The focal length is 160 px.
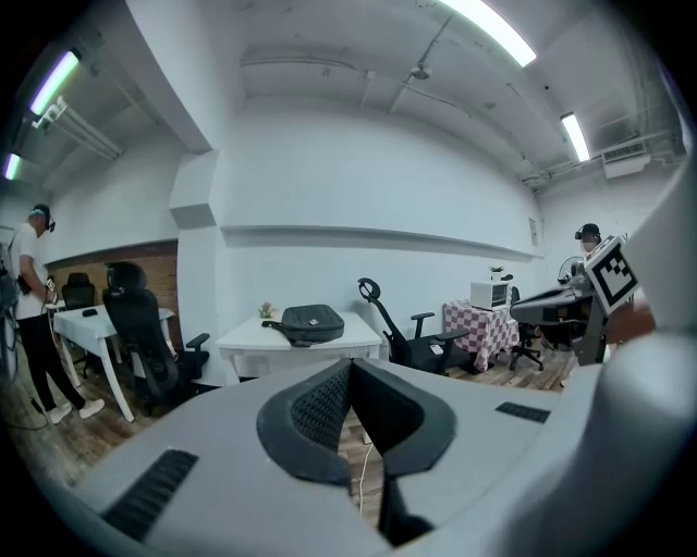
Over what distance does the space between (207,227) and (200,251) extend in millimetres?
203

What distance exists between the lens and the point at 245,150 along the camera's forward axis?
1.131m

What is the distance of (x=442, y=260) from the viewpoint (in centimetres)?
176.2

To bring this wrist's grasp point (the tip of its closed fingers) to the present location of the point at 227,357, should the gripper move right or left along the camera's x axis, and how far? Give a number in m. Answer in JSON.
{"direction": "left", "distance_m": 0.600}

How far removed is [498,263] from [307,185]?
2.822m

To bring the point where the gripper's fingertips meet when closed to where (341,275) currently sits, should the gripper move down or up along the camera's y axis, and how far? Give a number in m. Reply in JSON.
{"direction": "up", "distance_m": 0.077}

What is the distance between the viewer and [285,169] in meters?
1.227

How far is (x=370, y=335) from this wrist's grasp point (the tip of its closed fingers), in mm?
743

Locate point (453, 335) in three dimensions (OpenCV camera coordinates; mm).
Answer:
(667, 368, 921)

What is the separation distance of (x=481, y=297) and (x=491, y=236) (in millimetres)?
1114

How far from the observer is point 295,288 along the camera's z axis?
1.417 m

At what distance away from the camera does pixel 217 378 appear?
3.484 feet

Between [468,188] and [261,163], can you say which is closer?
[261,163]

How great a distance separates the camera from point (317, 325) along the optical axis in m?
0.774

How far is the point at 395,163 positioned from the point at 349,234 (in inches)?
35.93

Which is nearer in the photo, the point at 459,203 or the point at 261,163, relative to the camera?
the point at 261,163

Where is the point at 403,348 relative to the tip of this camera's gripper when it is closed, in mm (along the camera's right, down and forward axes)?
(366, 436, 950)

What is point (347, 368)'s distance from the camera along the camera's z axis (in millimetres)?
98

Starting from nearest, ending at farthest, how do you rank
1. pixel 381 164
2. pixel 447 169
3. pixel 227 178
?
pixel 227 178 → pixel 381 164 → pixel 447 169

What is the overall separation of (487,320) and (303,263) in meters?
1.725

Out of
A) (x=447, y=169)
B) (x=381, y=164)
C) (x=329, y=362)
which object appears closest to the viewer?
(x=329, y=362)

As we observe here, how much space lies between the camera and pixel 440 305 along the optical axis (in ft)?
5.751

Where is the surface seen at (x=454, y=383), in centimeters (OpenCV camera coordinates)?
(5.2, 5.2, 6.5)

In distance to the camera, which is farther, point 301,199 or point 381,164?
point 381,164

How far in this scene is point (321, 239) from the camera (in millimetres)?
1469

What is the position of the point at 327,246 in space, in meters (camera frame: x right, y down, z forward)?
(-0.204, -0.293, 1.480)

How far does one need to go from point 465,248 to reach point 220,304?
2724 millimetres
